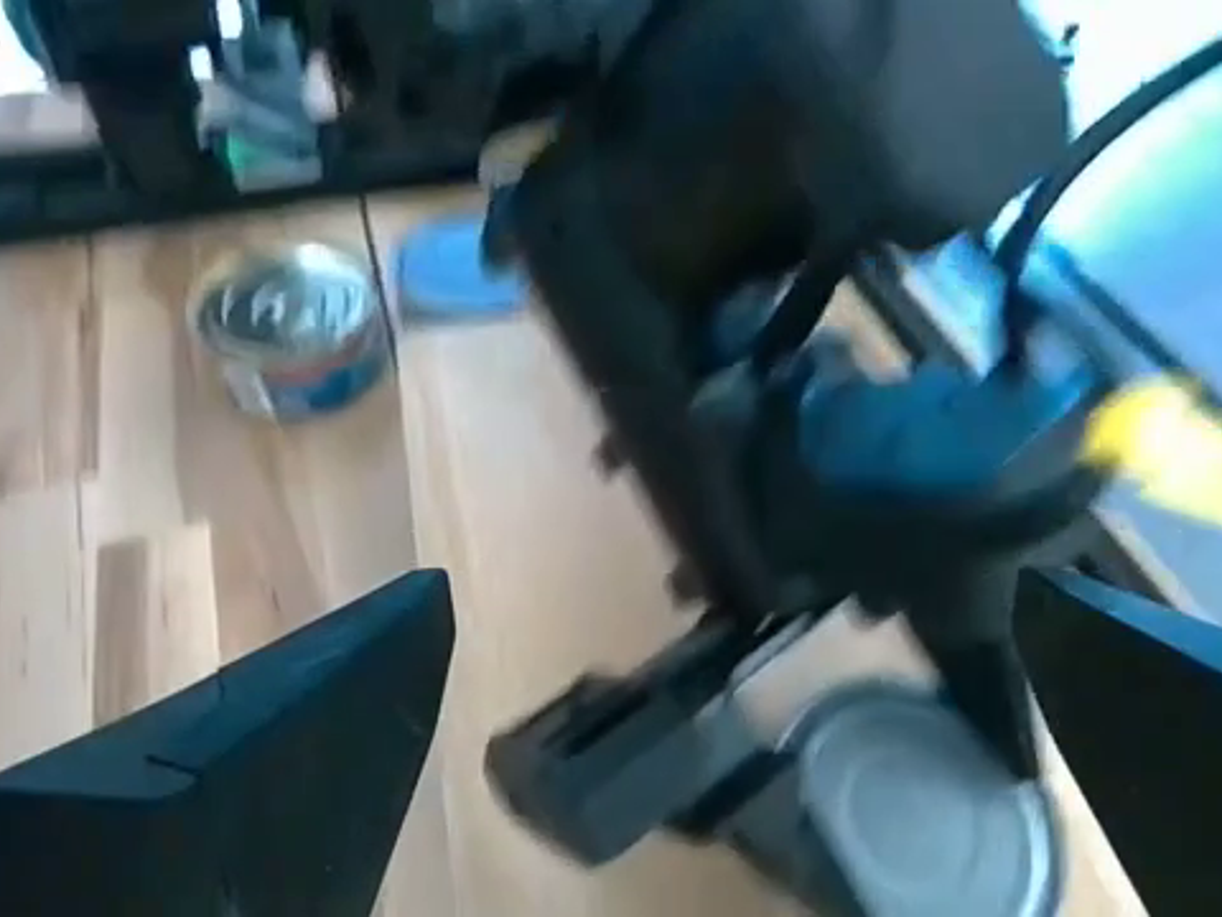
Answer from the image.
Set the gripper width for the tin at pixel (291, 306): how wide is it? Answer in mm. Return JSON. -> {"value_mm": 80}
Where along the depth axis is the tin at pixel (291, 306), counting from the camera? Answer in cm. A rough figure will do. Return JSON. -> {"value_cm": 40}
